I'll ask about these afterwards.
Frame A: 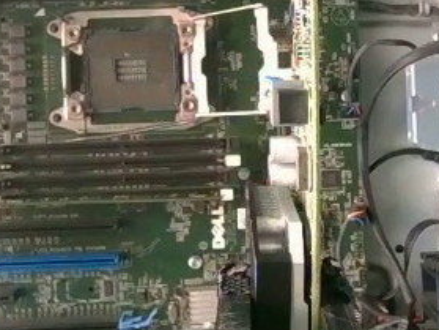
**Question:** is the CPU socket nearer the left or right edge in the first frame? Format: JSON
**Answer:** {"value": "left"}

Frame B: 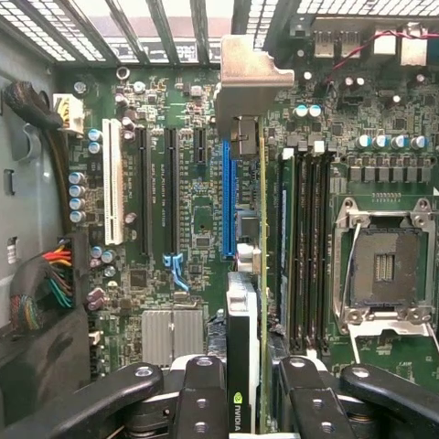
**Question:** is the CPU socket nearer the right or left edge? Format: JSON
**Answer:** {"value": "right"}

